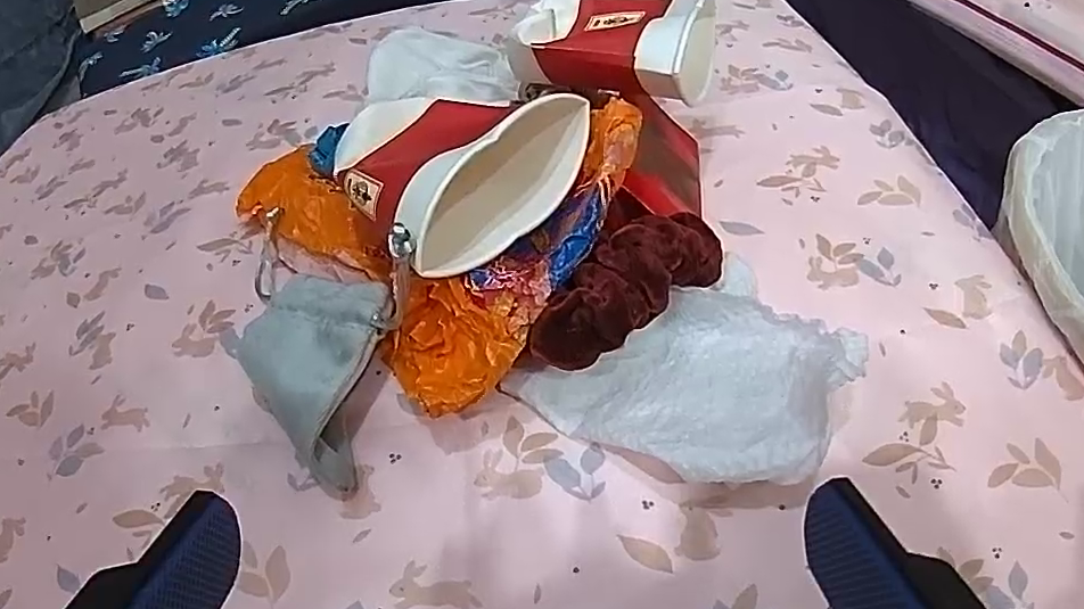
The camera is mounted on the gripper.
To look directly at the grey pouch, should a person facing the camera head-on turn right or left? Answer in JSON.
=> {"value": "right"}
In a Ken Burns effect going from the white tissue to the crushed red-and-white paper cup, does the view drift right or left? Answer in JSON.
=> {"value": "left"}
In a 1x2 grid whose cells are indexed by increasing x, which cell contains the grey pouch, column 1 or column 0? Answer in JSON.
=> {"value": "column 0"}
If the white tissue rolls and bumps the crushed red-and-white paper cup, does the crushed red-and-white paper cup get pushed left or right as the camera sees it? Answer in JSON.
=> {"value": "left"}
